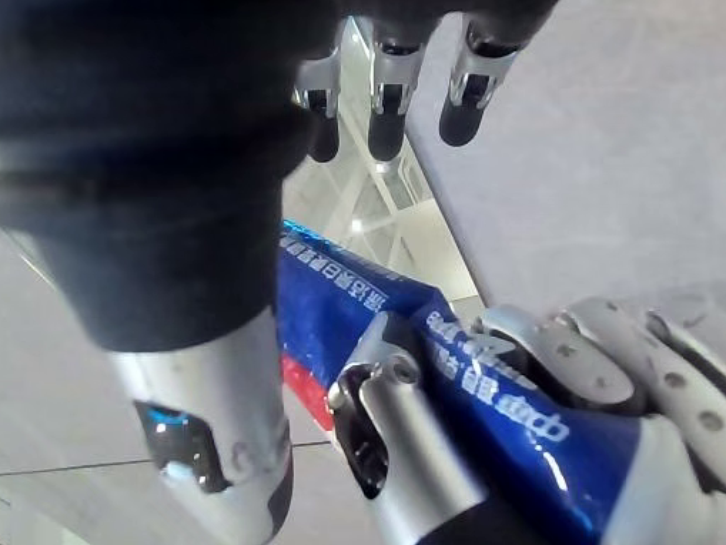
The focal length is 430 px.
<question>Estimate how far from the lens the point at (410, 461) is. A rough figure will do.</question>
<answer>10 centimeters</answer>
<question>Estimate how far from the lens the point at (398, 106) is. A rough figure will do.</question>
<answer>17 centimeters</answer>
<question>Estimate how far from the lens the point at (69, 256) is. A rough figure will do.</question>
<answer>5 centimeters</answer>
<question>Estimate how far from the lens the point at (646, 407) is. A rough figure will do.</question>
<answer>10 centimeters</answer>
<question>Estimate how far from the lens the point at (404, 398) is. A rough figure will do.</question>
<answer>11 centimeters</answer>
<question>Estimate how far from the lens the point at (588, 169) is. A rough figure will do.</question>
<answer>42 centimeters</answer>
